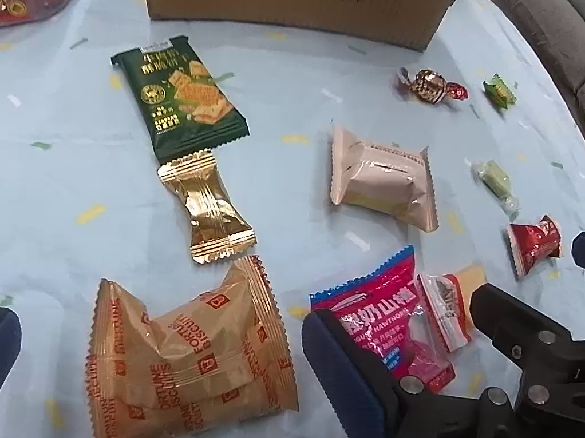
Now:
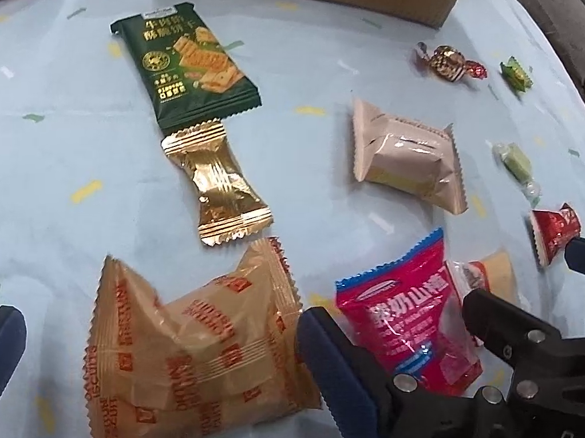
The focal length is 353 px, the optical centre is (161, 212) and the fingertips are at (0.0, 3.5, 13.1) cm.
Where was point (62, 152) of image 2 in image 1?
[68, 178]
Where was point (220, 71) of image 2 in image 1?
[211, 103]
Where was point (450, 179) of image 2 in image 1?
[422, 200]
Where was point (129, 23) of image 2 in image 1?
[128, 57]
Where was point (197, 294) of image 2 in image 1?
[183, 309]
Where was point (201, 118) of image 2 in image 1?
[193, 148]
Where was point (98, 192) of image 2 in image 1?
[102, 215]
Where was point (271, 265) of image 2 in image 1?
[252, 281]
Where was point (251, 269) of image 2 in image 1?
[232, 286]
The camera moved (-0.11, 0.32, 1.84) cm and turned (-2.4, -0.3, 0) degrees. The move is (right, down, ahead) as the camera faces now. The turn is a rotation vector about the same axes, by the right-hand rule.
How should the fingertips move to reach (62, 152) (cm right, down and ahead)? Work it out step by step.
In image 1: (68, 178)
Lens distortion: too large to triangulate
Depth ≈ 16.4 cm
Right of the camera ≈ -4.8 cm
Down from the camera ≈ -2.9 cm
Offset = (right, down, depth) - fingertips = (-4.8, -2.9, 16.4) - (0.0, 3.5, 13.1) = (-4.8, -6.4, 3.3) cm
Between the fingers? no
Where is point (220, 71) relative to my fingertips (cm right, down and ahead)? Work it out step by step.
In image 1: (211, 103)
Lens distortion: too large to triangulate
Depth ≈ 16.2 cm
Right of the camera ≈ 2.9 cm
Down from the camera ≈ -6.9 cm
Offset = (right, down, depth) - fingertips = (2.9, -6.9, 16.2) - (0.0, 3.5, 13.1) = (2.9, -10.4, 3.1) cm
Between the fingers? no
